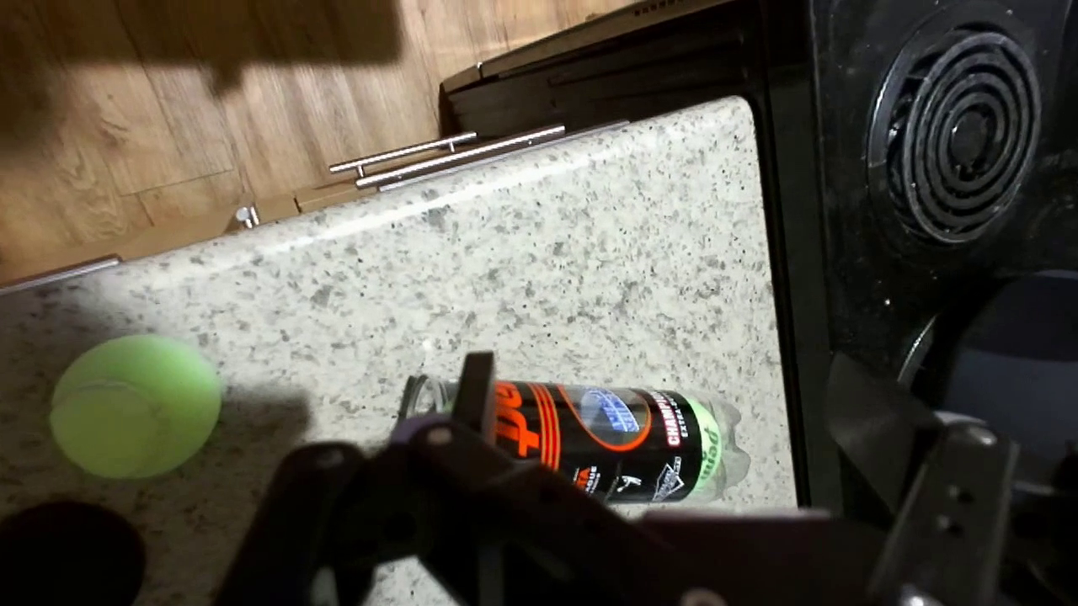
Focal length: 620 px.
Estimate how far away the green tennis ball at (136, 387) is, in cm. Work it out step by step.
Real size ≈ 6.4 cm
Opposite edges: (136, 336), (136, 477)
Apparent size = 477 - 336 = 141 px
Distance from the camera = focal length * real size / apparent size = 620 * 6.4 / 141 = 28.1 cm
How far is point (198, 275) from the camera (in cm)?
32.6
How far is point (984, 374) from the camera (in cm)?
46.2
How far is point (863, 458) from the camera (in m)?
0.142
